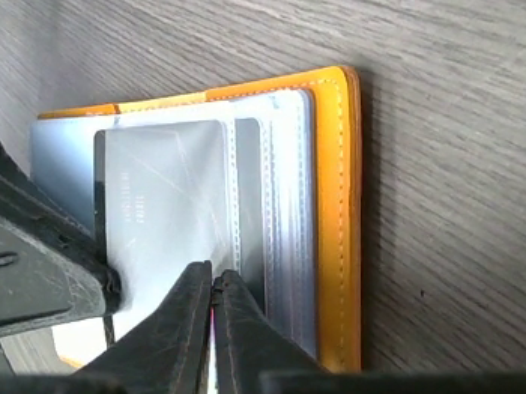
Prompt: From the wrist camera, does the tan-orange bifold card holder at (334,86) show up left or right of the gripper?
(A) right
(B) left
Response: (A)

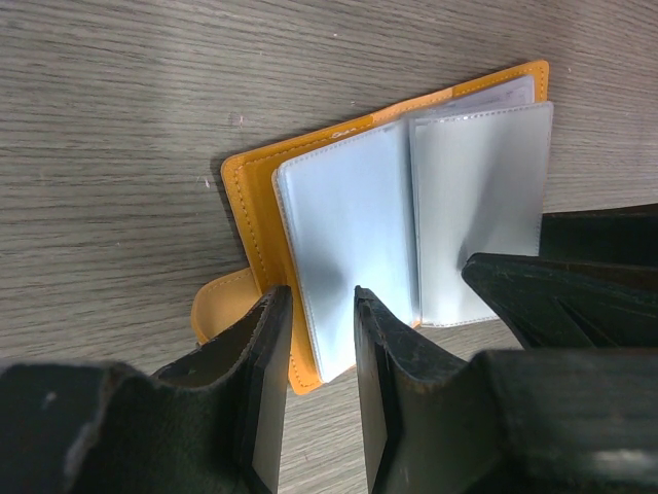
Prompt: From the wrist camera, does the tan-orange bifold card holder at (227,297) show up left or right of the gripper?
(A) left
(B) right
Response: (A)

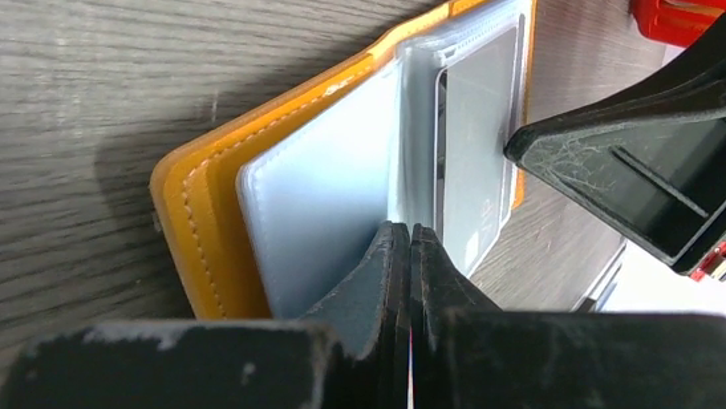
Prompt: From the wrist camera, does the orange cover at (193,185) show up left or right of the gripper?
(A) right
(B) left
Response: (B)

